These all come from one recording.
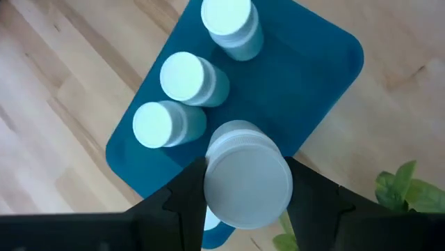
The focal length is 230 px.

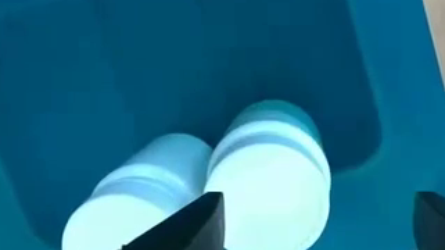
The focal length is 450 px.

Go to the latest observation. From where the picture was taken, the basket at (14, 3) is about 201 millimetres away.
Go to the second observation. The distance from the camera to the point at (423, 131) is 184 millimetres.
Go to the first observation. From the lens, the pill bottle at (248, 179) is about 89 millimetres away.
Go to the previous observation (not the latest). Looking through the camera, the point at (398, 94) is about 193 millimetres away.
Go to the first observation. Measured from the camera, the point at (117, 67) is 265 millimetres away.
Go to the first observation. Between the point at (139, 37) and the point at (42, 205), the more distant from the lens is the point at (42, 205).
